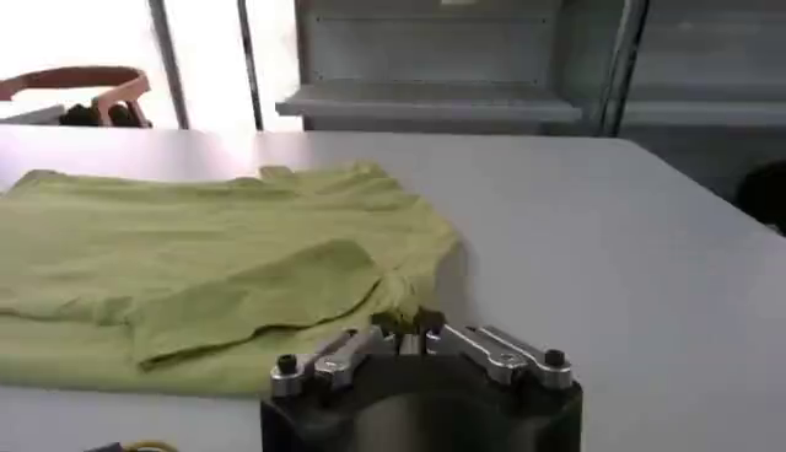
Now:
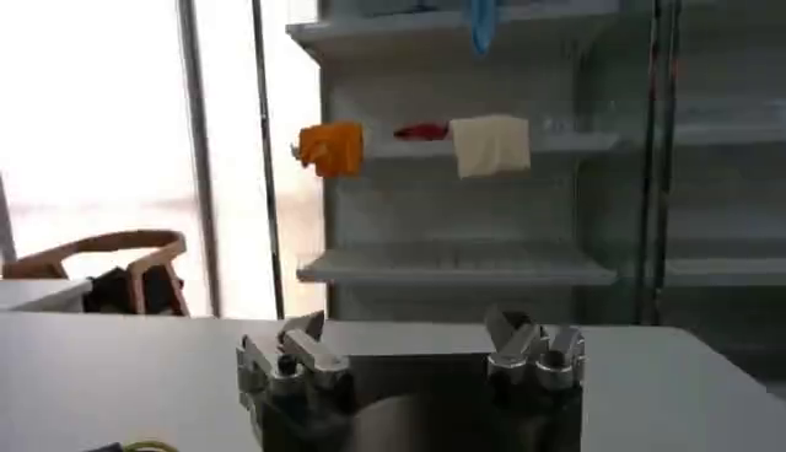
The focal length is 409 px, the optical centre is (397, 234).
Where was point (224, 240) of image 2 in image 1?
[190, 78]
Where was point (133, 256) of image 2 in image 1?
[92, 93]
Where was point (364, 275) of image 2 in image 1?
[343, 109]
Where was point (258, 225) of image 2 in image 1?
[225, 62]
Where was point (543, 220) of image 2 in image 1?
[520, 61]
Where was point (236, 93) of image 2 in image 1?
out of view
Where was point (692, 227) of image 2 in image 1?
[660, 74]
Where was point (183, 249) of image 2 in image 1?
[147, 88]
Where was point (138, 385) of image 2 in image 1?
[156, 170]
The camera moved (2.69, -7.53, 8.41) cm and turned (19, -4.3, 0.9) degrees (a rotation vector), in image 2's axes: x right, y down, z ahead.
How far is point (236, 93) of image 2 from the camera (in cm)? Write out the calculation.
In image 1: out of view, so can't triangulate
Depth ≈ 182.7 cm
